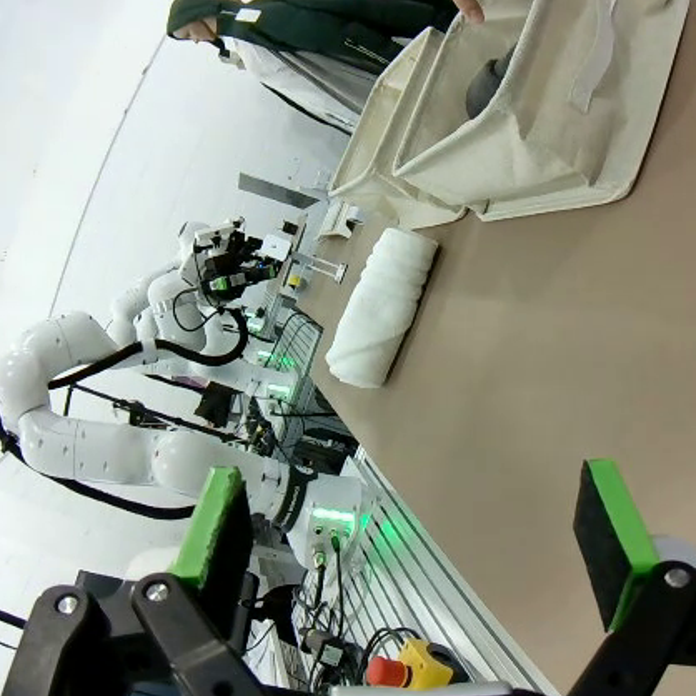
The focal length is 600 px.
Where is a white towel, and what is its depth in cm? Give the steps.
Location: (382, 310)
Opposite edges: (348, 383), (415, 234)
Apparent size = √((415 − 348)² + (383 − 234)²) = 163 px
True size ≈ 20.7 cm
Distance from the camera = focal length × true size / apparent size = 600 × 20.7 / 163 = 76.2 cm
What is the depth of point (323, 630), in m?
1.029
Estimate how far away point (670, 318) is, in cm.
35.5
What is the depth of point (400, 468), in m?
0.645
